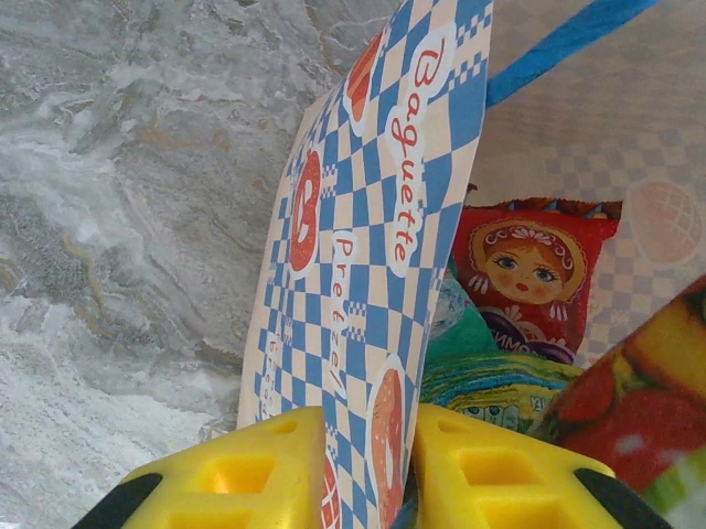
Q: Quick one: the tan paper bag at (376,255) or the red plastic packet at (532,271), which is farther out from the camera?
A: the red plastic packet
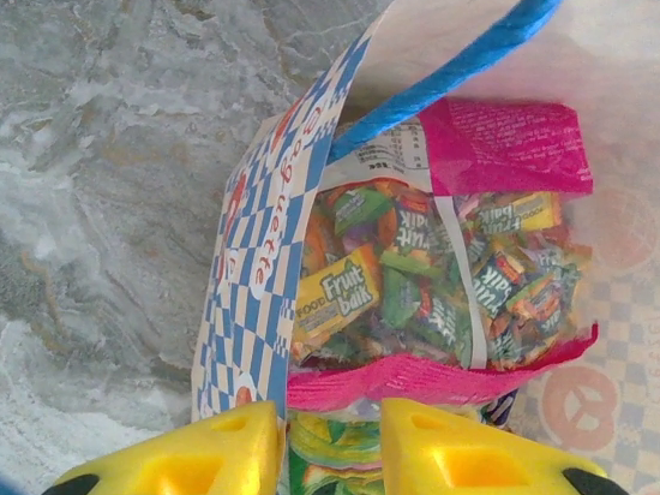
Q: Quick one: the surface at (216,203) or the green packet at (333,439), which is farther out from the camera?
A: the surface at (216,203)
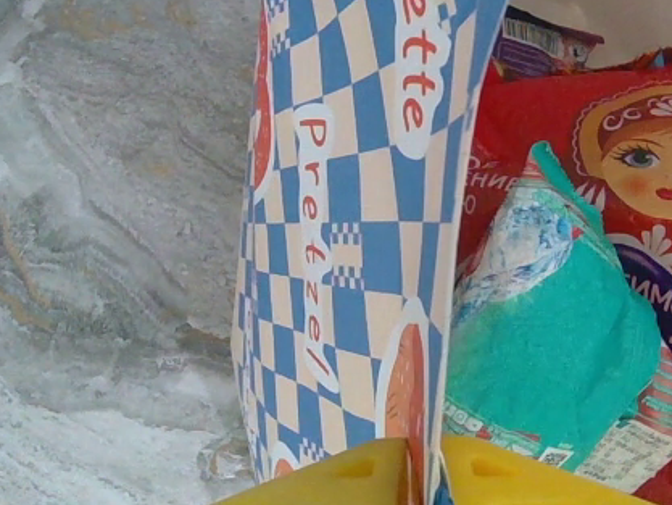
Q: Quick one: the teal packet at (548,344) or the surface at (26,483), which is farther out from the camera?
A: the surface at (26,483)
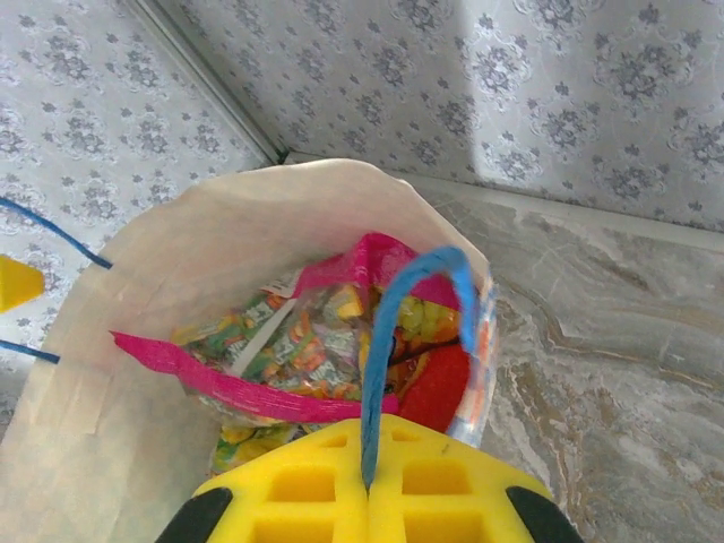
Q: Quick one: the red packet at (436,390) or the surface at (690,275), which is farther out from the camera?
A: the surface at (690,275)
